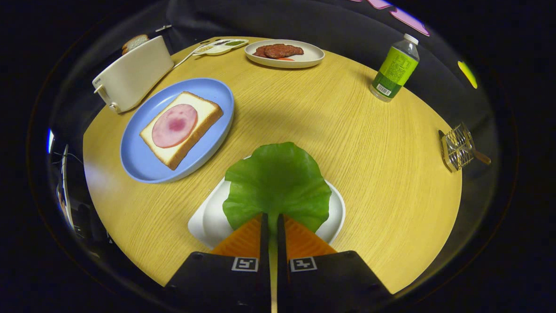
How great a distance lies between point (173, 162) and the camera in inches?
6.28

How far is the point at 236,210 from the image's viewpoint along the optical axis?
0.468ft

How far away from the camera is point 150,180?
13.4cm

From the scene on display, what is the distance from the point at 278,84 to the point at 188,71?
0.258 meters

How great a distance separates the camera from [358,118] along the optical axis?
0.223 m

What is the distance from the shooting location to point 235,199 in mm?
147

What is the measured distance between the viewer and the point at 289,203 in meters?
0.146

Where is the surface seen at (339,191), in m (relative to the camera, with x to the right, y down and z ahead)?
(0.073, 0.048, 0.169)

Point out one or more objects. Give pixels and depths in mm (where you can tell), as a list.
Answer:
- bread (198, 132): 177 mm
- toaster (132, 74)
- blue plate (135, 161)
- lettuce leaf (276, 182)
- white tray (205, 222)

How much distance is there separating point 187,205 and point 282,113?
19.8 cm

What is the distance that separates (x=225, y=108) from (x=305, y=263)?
0.221m

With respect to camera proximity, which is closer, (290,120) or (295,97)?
(290,120)

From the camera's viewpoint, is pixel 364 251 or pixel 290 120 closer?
pixel 364 251

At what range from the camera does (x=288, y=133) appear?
20.6 centimetres

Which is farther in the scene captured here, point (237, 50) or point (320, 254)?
point (237, 50)

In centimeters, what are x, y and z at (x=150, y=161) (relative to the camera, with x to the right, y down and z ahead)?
(-18.6, 0.8, 16.7)

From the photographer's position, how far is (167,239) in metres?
0.133

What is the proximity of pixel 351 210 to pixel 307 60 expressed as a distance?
0.370 m
